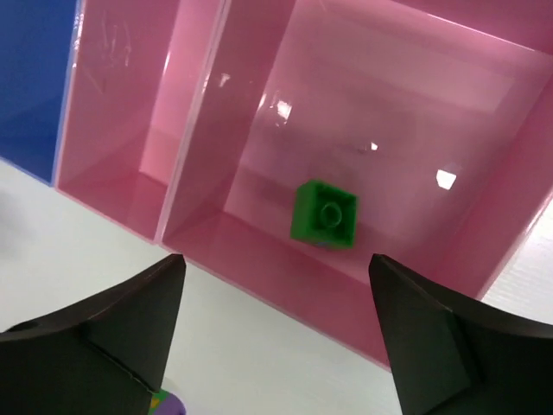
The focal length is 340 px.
If this photo were rotated 180 degrees, would the pink bin at pixel x=139, y=75 end up right of centre? -> yes
Right or left: which direction should I push the pink bin at pixel x=139, y=75 to widen its gap from the photo's centre line? -> left
